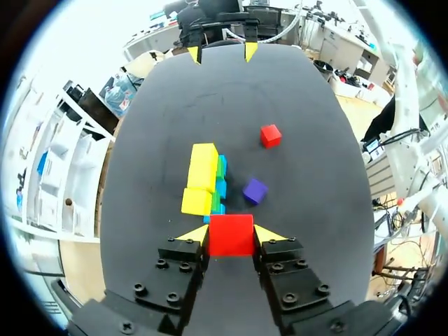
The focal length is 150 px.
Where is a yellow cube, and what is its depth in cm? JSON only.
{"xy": [197, 201], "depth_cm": 17.2}
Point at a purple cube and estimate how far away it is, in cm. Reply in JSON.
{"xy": [255, 190], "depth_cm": 23.0}
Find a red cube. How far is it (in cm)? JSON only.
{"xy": [231, 231], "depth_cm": 9.6}
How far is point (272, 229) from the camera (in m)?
0.232
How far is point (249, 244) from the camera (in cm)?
9.1
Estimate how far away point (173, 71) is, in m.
0.443
